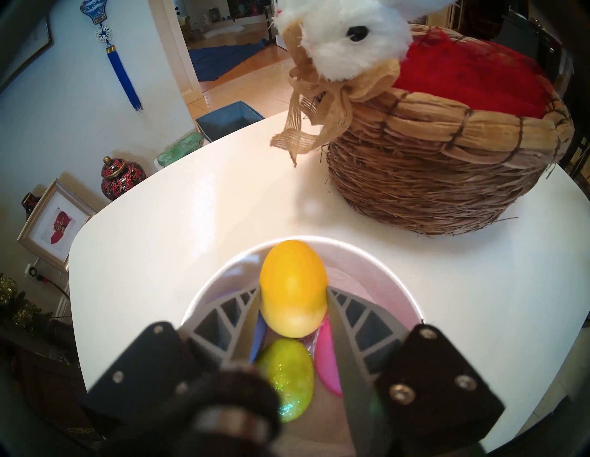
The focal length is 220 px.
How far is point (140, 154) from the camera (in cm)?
112.2
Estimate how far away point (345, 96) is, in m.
0.115
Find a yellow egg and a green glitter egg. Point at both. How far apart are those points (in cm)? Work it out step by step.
Yellow egg: at (294, 286), depth ≈ 11.3 cm
Green glitter egg: at (287, 380), depth ≈ 10.1 cm
Offset across the image ≈ 4.3 cm
Depth offset = 11.3 - 10.1 = 1.2 cm
Total distance = √(offset across the image² + depth offset²) = √(4.3² + 1.2²) = 4.5 cm
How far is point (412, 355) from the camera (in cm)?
6.3
